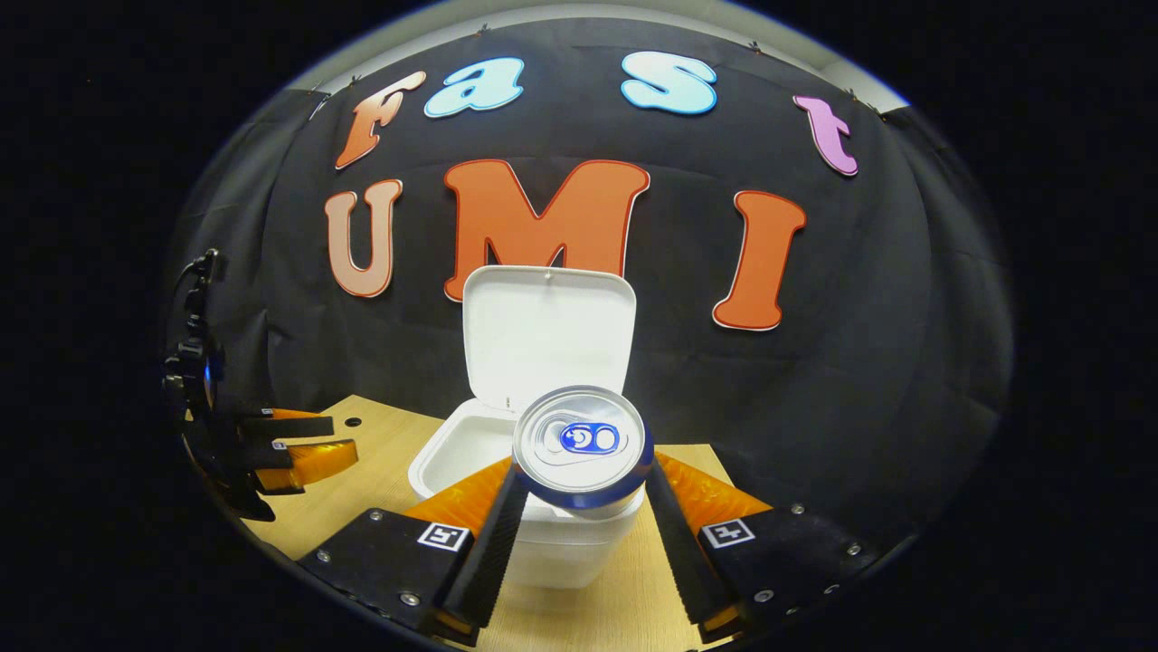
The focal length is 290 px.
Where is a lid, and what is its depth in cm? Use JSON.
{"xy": [548, 315], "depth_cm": 30.1}
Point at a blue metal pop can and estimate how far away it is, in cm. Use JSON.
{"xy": [584, 455], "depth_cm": 11.1}
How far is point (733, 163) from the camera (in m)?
0.357
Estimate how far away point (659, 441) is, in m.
0.626
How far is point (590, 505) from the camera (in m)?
0.100
